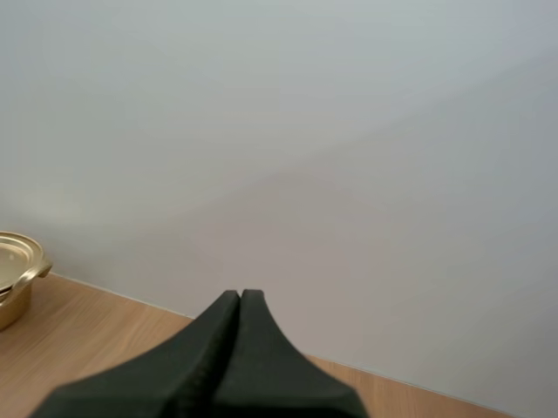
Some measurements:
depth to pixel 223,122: 39 cm.
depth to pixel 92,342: 42 cm.
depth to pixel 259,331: 8 cm.
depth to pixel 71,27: 39 cm.
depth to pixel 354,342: 46 cm.
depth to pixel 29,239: 46 cm.
